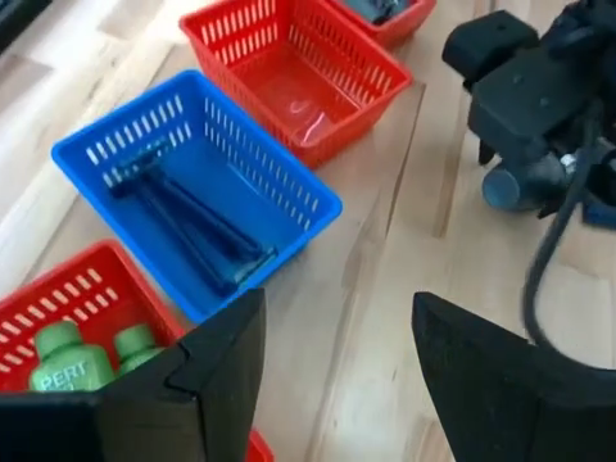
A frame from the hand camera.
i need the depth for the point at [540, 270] 31.8 centimeters
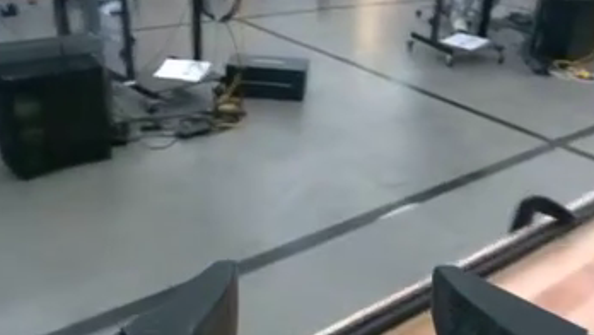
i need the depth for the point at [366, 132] 281.7 centimeters
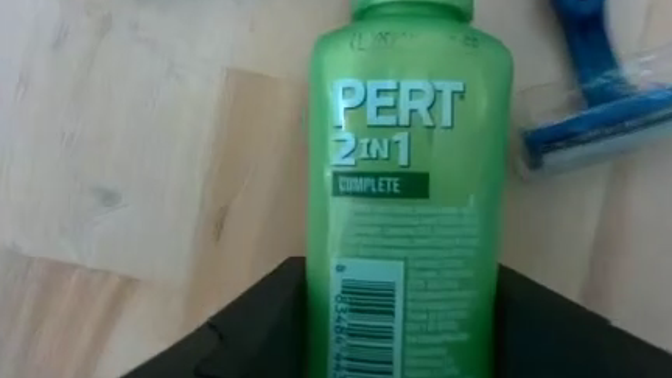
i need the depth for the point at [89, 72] 11.3 centimeters
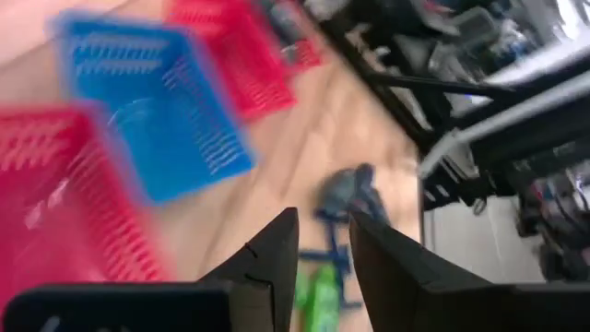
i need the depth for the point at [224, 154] 29.4 centimeters
